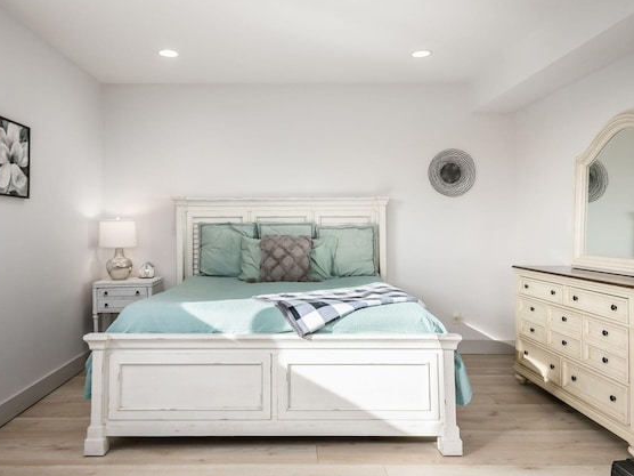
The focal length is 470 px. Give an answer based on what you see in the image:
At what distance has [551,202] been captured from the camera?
401 centimetres

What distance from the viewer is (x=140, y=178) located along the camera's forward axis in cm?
441

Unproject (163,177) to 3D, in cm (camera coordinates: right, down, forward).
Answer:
(-145, -57, 443)

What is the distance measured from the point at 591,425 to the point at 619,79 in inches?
86.0

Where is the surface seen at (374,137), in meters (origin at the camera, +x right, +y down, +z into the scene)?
(0.54, -0.95, 4.50)

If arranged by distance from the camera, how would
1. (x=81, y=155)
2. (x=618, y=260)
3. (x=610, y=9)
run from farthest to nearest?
(x=81, y=155), (x=618, y=260), (x=610, y=9)

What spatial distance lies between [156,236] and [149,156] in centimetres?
76

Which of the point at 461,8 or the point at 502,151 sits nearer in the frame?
the point at 461,8

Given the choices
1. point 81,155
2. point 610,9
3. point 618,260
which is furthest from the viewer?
point 81,155

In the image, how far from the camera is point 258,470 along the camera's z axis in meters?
2.30

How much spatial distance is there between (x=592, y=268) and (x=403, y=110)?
2.13m

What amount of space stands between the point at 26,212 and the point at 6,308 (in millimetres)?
647

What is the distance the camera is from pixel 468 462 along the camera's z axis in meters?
2.43

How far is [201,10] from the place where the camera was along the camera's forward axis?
297cm

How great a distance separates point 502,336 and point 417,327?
7.81ft

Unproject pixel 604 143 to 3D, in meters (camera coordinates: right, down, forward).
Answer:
(1.95, -0.64, 3.29)

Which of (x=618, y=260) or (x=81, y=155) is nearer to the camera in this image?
(x=618, y=260)

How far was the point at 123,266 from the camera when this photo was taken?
4063 mm

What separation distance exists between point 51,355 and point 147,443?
1372 millimetres

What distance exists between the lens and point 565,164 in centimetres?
382

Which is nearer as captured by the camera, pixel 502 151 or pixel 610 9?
pixel 610 9

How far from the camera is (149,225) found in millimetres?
4419

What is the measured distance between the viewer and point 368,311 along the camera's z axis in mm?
2583
